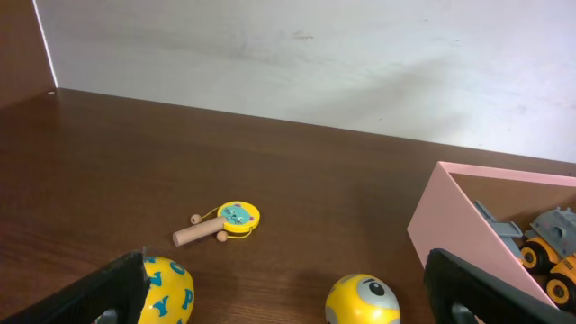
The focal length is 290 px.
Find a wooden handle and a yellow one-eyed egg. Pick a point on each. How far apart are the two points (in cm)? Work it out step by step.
Wooden handle: pixel (189, 234), depth ~ 30.2 cm
Yellow one-eyed egg: pixel (361, 301), depth ~ 21.5 cm
Gap in the image plane ~ 15.9 cm
Depth gap = 30.2 - 21.5 = 8.7 cm
Straight-line distance = sqrt(gap in the image plane**2 + depth gap**2) = sqrt(15.9**2 + 8.7**2) = 18.1 cm
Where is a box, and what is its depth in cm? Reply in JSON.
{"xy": [518, 193], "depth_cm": 33.3}
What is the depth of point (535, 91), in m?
0.551
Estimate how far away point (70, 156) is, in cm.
42.2
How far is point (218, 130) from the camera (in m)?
0.550
